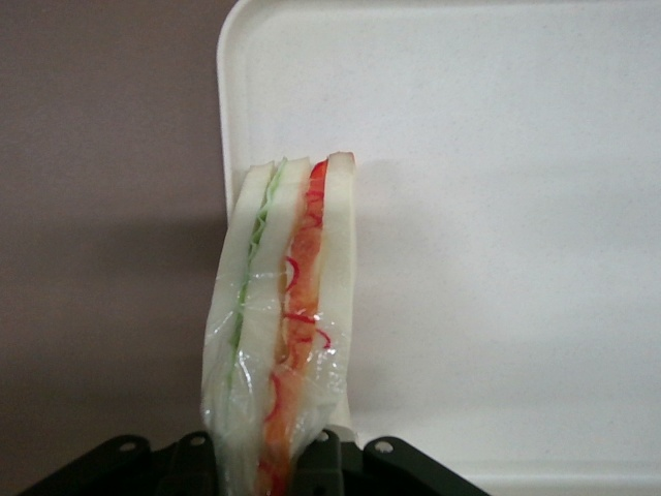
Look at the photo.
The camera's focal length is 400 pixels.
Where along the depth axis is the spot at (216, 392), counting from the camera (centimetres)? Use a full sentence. Looking through the camera, the spot at (216, 392) is about 11.4 centimetres away.
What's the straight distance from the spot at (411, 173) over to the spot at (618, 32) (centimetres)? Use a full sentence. In the real scene, the spot at (411, 173) and the spot at (618, 32) are separated by 11.1 centimetres, point to point.
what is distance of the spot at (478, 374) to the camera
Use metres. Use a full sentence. The spot at (478, 374) appears at a camera distance of 0.217 metres.
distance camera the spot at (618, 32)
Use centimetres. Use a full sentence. Measured from the camera, the spot at (618, 32) is 18.2 centimetres away.
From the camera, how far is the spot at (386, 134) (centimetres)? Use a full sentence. The spot at (386, 134) sits 19.4 centimetres from the camera.
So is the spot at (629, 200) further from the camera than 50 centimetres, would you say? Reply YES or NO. NO
